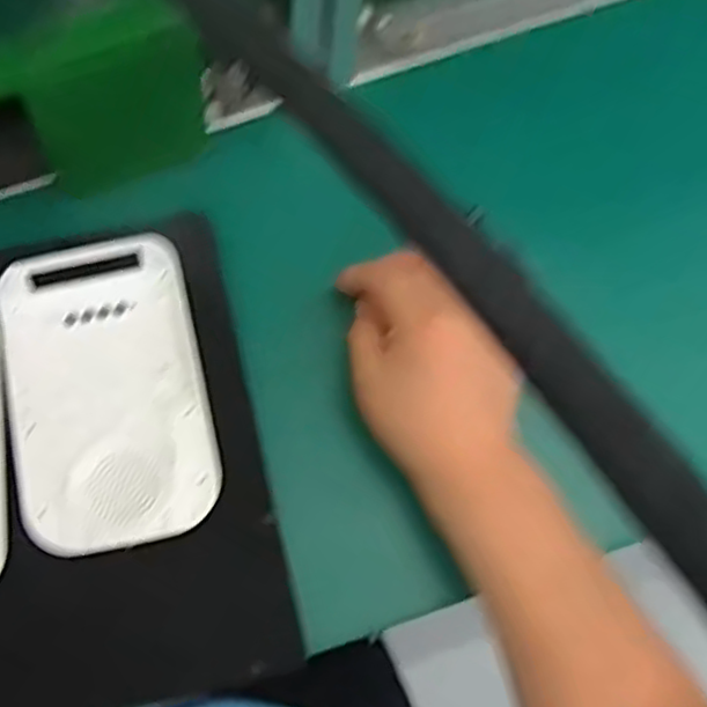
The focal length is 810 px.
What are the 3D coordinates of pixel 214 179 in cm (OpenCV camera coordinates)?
(-8.0, -9.7, 46.3)

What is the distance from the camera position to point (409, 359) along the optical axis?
0.38 meters

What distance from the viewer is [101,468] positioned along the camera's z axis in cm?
39.3

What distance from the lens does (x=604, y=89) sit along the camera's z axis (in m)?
0.57

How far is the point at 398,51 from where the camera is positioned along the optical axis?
0.51 meters

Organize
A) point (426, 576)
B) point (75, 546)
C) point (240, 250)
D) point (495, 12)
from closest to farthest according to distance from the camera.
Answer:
point (75, 546) → point (426, 576) → point (240, 250) → point (495, 12)

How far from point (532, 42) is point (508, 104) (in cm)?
3.8

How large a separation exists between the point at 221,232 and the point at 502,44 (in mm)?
213

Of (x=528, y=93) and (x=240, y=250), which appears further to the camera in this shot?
(x=528, y=93)

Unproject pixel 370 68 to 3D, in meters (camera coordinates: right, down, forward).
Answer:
(0.007, -0.166, 0.502)

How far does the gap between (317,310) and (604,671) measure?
233mm

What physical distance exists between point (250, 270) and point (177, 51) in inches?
4.64

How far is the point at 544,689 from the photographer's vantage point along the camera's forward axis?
1.141ft

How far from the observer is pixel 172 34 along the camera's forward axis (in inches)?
15.65

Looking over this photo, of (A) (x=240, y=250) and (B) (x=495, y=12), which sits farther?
(B) (x=495, y=12)

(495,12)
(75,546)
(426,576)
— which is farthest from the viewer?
(495,12)

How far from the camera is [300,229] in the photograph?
484mm

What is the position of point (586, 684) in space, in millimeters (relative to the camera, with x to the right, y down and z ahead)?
(94, 138, 342)

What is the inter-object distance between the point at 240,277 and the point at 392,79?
0.15 meters

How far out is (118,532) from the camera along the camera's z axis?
0.37m

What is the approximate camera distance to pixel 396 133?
1.697 ft

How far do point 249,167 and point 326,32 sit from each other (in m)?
0.08

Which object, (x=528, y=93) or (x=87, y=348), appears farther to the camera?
(x=528, y=93)
